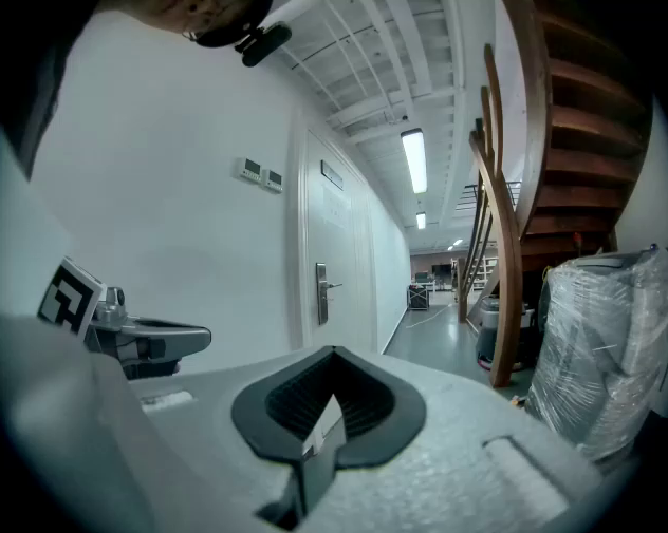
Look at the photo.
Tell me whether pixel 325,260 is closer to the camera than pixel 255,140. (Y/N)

N.

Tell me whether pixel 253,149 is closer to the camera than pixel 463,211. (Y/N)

Y.

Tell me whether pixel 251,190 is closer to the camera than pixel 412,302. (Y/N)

Y.

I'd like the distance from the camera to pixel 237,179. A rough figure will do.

45 centimeters.

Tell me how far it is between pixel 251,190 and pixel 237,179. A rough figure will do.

6 centimeters.

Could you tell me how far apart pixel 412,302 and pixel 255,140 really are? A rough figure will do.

437 centimeters.

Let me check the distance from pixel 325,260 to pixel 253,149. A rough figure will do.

63 centimeters.

